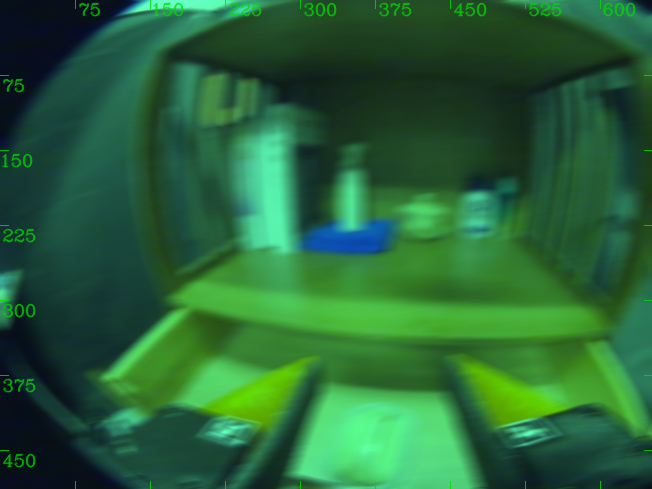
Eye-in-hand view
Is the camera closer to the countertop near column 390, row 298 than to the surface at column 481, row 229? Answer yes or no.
Yes
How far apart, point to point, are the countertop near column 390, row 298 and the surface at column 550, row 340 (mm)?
180 mm
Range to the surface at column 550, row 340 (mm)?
173 mm
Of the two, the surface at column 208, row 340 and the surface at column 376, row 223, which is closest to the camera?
The surface at column 208, row 340
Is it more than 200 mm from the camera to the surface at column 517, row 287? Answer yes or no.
Yes
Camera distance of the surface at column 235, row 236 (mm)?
470 mm
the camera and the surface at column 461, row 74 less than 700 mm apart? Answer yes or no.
Yes
